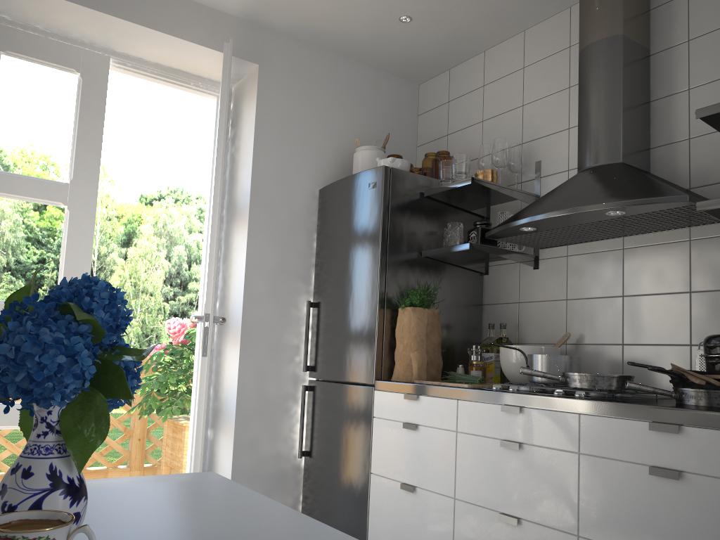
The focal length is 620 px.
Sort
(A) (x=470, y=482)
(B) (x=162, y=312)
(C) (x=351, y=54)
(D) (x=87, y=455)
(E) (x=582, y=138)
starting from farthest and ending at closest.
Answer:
(B) (x=162, y=312) → (C) (x=351, y=54) → (E) (x=582, y=138) → (A) (x=470, y=482) → (D) (x=87, y=455)

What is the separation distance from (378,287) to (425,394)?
1.84 feet

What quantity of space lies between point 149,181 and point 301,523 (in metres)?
11.8

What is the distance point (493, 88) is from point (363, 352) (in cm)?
154

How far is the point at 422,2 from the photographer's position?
2875 mm

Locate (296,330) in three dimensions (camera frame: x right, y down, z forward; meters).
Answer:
(-0.32, 0.18, 3.16)

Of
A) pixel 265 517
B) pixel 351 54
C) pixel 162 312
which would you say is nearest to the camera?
pixel 265 517

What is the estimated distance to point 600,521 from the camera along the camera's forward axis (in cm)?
176

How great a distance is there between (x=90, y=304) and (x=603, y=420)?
148 centimetres

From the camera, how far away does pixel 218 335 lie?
3220mm

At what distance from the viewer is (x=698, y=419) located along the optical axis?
1568 millimetres

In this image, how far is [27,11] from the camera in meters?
2.73

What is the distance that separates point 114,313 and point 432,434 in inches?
68.2

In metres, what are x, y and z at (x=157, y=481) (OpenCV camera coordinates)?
(-0.40, 0.37, 1.24)

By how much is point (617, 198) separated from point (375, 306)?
3.62 feet

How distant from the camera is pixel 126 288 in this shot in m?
11.5

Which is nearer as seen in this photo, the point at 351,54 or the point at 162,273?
the point at 351,54

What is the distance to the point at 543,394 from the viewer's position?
206 centimetres

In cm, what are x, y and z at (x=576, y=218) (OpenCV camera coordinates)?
(78, -27, 223)

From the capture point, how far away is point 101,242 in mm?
11369

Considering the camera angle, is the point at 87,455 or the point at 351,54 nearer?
the point at 87,455

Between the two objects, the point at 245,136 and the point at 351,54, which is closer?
the point at 245,136

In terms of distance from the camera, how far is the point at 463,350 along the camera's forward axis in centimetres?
302
